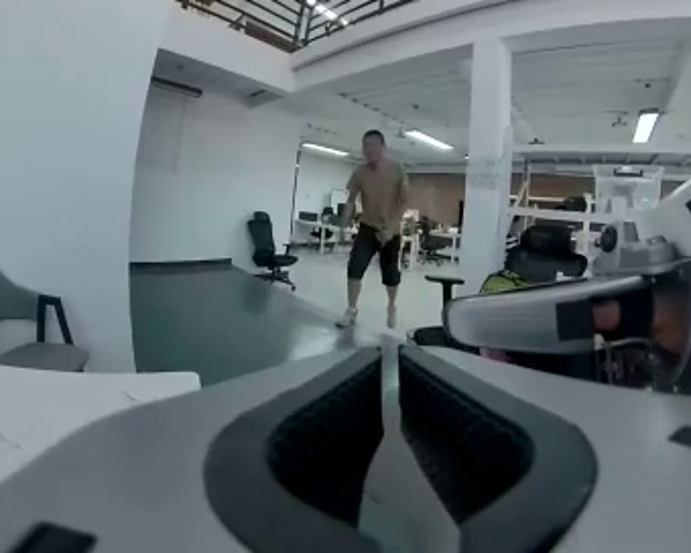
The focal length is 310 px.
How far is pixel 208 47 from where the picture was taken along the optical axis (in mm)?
2470

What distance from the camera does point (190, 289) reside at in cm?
344.0

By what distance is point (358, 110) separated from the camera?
421.3 cm

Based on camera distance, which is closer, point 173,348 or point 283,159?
point 173,348

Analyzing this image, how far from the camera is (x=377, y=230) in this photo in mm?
2966

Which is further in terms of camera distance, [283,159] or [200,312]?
[283,159]

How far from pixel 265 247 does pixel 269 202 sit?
74.6cm

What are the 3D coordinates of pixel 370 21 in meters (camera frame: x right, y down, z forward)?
(0.170, -2.259, 2.110)

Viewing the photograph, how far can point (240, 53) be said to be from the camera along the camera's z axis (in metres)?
2.69

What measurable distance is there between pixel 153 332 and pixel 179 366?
1.958 ft

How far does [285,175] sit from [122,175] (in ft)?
12.84

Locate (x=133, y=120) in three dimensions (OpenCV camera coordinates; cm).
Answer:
(-102.7, -65.9, 118.5)

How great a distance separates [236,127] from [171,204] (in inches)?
57.34

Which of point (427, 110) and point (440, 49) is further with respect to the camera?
point (427, 110)

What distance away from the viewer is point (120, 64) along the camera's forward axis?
102.9 centimetres

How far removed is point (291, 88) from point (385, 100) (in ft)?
4.41

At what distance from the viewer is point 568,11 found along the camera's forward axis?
1095 millimetres

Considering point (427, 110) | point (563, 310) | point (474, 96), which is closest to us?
point (563, 310)

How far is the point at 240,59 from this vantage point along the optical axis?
2729 millimetres

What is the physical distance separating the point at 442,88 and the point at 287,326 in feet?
10.16

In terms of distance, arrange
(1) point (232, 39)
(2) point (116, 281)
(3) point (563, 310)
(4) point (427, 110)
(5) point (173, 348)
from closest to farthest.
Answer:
(3) point (563, 310) < (2) point (116, 281) < (5) point (173, 348) < (1) point (232, 39) < (4) point (427, 110)

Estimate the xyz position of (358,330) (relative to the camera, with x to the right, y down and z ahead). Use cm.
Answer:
(11.8, 50.2, 291.6)

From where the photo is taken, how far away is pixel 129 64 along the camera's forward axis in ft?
3.46
